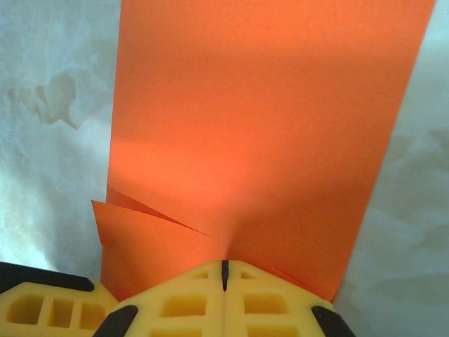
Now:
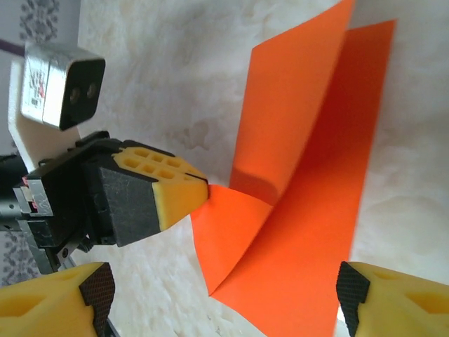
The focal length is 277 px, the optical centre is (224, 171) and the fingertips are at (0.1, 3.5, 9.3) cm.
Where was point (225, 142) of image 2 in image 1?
[104, 118]
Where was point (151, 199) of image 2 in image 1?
out of view
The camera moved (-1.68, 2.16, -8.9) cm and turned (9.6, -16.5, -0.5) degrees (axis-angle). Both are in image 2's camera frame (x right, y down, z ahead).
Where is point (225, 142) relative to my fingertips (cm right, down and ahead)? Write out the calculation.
Same point in image 1: (104, 118)
Lens distortion: small
Corrected for the turn = (104, 118) rotated by (-9.6, 16.5, 0.5) degrees = (192, 167)
Parallax in x = 192 - 225 = -33 px
Pixels from centre = 192 - 224 = -32 px
Depth = (focal length * move right - pixels from centre * move ahead) / parallax = (277 * (-1.68) - (-32) * (-8.9)) / (-33) = (-465.36 - 284.8) / (-33) = -750.16 / (-33) = 22.7 cm
Right of the camera = (x - centre x) * depth / focal length = (225 - 224) * 22.7 / 277 = 0.1 cm
Down from the camera = (y - centre y) * depth / focal length = (142 - 171) * 22.7 / 277 = -2.4 cm
From the fingertips = (right, down, depth) - fingertips = (0.1, -2.4, 22.7) - (0.1, 3.5, 9.3) = (0.0, -5.9, 13.4) cm
Between the fingers? no
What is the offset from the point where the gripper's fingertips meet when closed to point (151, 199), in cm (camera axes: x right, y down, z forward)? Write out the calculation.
Same point in image 1: out of view, so can't triangulate
Depth ≈ 16.7 cm
Right of the camera = (x - centre x) * depth / focal length = (151 - 224) * 16.7 / 277 = -4.4 cm
Down from the camera = (y - centre y) * depth / focal length = (199 - 171) * 16.7 / 277 = 1.7 cm
From the fingertips = (right, down, depth) - fingertips = (-4.4, 1.7, 16.7) - (0.1, 3.5, 9.3) = (-4.5, -1.8, 7.4) cm
Between the fingers? no
